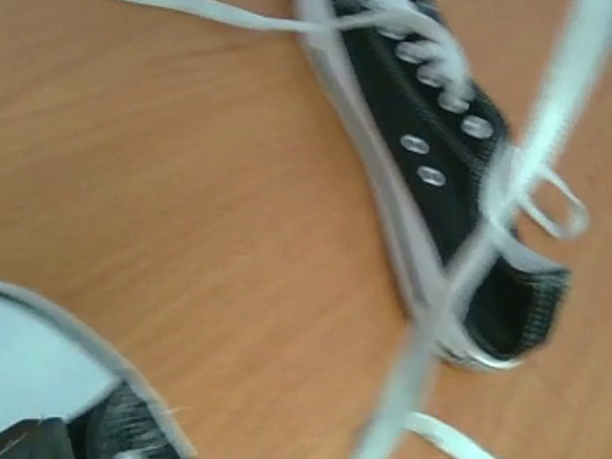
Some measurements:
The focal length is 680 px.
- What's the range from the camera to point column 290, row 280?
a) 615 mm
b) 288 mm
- b
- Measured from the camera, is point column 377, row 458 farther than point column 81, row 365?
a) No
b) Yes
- b
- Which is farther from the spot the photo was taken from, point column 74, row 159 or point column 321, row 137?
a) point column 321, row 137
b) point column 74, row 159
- a
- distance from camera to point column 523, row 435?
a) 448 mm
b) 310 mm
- b
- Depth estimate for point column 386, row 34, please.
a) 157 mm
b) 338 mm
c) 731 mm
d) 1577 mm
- b
